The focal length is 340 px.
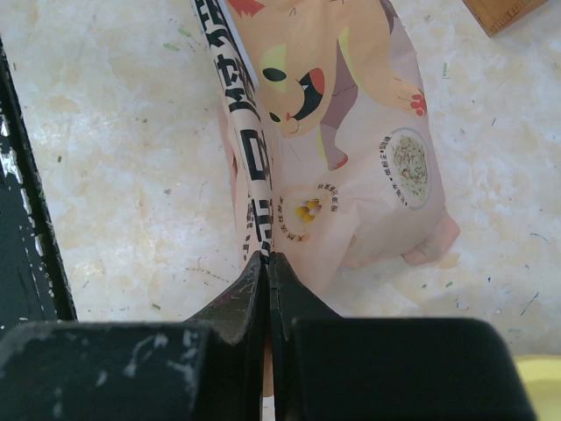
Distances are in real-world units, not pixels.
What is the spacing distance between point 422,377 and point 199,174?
24.6cm

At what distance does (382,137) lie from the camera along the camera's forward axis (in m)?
0.197

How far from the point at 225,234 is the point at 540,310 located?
0.849 feet

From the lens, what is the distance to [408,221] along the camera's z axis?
0.200 meters

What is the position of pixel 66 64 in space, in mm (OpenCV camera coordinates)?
(-165, -114, 261)

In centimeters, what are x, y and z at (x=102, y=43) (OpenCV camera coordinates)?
(-13.9, -13.3, 26.6)

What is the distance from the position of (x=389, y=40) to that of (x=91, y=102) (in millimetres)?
218

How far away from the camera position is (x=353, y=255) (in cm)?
19.5

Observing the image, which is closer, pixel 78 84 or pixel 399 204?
pixel 399 204

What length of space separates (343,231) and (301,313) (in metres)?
0.100

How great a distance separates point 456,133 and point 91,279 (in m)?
0.307

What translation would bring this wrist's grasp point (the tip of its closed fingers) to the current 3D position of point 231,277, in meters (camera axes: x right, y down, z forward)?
(-0.032, 0.027, 0.105)

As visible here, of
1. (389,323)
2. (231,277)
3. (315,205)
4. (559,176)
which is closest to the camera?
(389,323)

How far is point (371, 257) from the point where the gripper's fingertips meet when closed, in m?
0.080

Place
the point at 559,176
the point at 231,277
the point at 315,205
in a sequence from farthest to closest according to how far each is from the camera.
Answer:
the point at 559,176, the point at 231,277, the point at 315,205

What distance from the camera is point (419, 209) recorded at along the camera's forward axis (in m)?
0.200

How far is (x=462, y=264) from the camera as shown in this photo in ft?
0.893

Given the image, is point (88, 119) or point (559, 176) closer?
point (88, 119)

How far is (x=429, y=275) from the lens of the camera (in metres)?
0.269

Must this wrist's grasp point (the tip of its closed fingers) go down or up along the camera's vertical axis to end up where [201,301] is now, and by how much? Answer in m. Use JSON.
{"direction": "down", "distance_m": 0.044}

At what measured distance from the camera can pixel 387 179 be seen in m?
0.189

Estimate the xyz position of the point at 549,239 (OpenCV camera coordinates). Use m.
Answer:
(0.223, 0.022, 0.282)

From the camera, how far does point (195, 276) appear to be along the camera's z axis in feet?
0.825

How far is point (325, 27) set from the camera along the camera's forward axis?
0.196m

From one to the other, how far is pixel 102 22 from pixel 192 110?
10.1 cm

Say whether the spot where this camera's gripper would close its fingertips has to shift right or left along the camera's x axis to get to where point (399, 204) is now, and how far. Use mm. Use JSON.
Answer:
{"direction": "right", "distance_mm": 70}

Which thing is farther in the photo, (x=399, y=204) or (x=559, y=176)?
(x=559, y=176)
